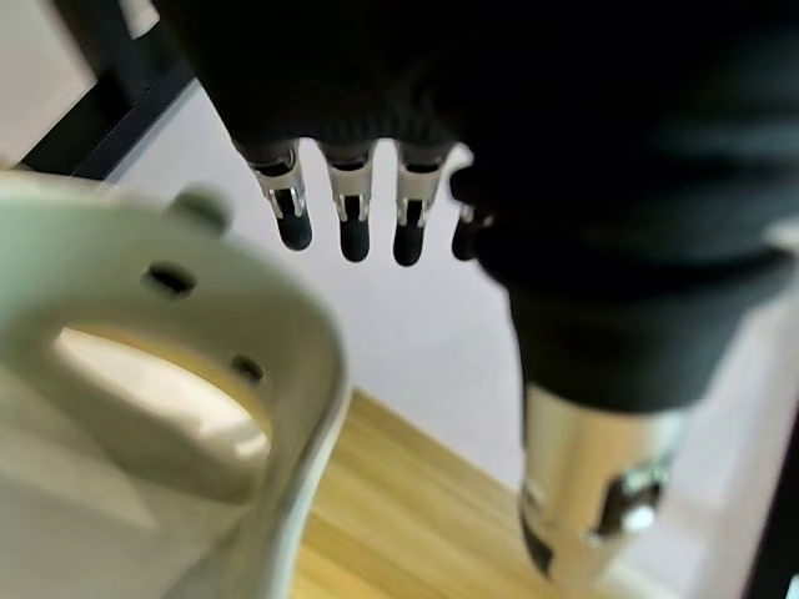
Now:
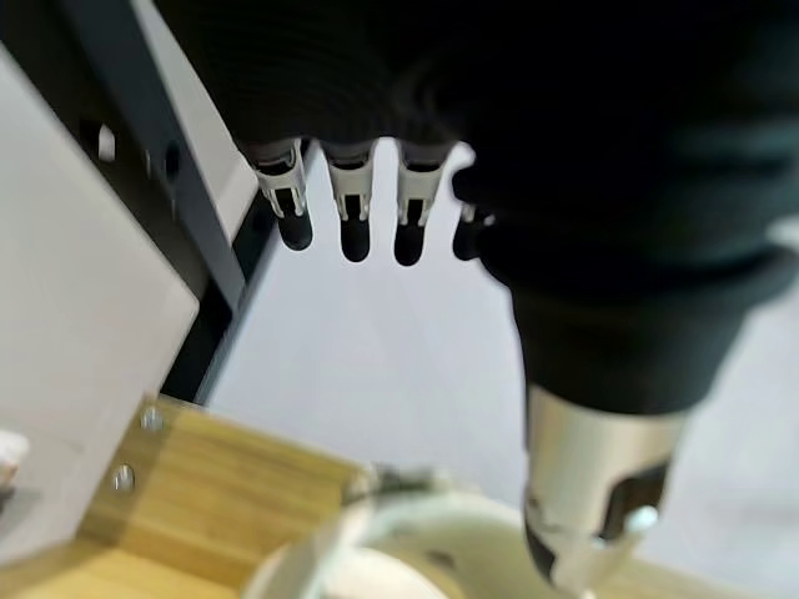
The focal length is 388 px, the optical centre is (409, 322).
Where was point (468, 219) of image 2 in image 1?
on the gripper
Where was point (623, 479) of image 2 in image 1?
on the gripper
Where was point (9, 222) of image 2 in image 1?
out of view
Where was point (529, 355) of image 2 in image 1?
on the gripper
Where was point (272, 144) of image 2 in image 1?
on the gripper
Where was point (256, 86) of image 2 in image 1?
on the gripper
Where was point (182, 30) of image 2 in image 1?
on the gripper
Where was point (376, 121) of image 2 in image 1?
on the gripper
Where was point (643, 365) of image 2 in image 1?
on the gripper
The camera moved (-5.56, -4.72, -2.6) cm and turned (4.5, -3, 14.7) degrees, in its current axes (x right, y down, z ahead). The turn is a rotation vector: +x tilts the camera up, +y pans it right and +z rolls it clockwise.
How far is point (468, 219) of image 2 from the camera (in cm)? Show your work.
Match in image 1: it moves with the camera, so can't triangulate
Estimated depth ≈ 10.3 cm
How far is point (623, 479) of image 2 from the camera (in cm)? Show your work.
Match in image 1: it moves with the camera, so can't triangulate
Estimated depth ≈ 6.3 cm
